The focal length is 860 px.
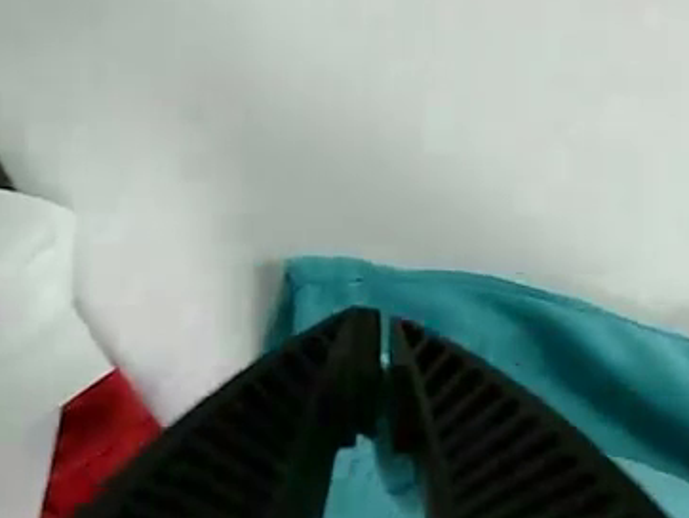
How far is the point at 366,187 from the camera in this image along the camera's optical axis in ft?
0.852

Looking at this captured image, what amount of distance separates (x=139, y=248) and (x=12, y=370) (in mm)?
50

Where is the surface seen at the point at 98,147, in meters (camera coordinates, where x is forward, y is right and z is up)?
(0.254, -0.071, 0.032)

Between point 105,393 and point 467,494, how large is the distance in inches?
6.42

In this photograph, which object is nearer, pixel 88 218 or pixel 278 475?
pixel 278 475

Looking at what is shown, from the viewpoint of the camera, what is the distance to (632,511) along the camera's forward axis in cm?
8.8

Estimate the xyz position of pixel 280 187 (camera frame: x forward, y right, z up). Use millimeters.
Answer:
(258, -19, 21)

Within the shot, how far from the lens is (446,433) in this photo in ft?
0.340

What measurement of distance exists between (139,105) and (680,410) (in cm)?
18.2

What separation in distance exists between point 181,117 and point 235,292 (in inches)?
2.12

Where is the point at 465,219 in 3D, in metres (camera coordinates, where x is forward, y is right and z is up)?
(0.262, 0.037, 0.012)

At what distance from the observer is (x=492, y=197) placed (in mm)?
263

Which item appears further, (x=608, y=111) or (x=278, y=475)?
(x=608, y=111)

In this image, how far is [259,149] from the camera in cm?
25.8

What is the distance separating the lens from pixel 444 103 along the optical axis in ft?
0.863

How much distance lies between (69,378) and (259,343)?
0.172 ft

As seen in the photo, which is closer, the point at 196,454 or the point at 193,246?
the point at 196,454

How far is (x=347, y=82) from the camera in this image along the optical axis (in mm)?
261

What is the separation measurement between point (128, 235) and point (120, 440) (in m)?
0.058

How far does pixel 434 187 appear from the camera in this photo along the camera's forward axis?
26.1 centimetres

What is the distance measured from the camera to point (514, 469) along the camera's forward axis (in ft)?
0.314
